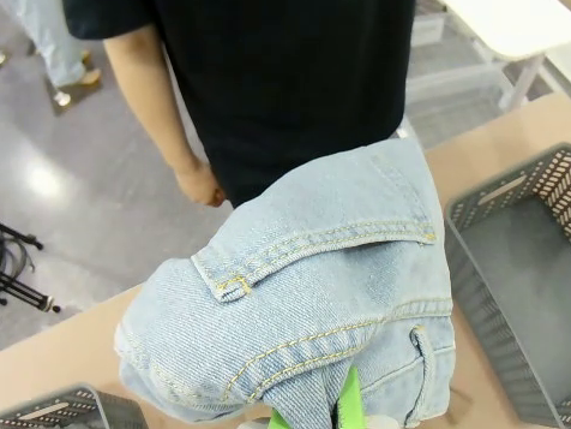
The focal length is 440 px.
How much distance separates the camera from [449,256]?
49.1 centimetres

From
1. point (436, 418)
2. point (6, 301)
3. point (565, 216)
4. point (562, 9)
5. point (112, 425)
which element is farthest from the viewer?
point (6, 301)

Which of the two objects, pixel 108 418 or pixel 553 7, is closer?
pixel 108 418

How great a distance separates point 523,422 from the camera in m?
0.454

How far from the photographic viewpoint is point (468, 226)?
0.563 m

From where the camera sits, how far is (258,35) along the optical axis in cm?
42.6

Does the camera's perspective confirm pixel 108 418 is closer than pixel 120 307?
Yes

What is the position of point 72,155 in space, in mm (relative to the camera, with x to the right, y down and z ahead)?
(-968, -273, 1807)

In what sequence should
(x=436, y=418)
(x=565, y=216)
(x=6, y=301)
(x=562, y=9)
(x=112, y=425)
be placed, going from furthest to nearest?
1. (x=6, y=301)
2. (x=562, y=9)
3. (x=565, y=216)
4. (x=436, y=418)
5. (x=112, y=425)

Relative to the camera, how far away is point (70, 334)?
1.860ft

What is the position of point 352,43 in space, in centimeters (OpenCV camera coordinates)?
(7.4, -19.4, 46.5)

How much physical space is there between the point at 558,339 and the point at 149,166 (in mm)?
1591

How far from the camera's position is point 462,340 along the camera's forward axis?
0.511 metres

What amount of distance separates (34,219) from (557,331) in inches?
74.94

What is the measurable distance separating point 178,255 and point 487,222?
3.959 feet

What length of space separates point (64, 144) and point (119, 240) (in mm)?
626

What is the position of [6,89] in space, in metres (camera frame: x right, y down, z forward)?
(-1.611, -0.731, 2.081)

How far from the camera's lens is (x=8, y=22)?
2384mm

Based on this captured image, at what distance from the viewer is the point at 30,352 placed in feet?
1.836

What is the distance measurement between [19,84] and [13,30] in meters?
0.628

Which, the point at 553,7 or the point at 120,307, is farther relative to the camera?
the point at 553,7

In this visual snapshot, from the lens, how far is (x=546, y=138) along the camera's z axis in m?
0.614

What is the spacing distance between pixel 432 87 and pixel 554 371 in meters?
1.299
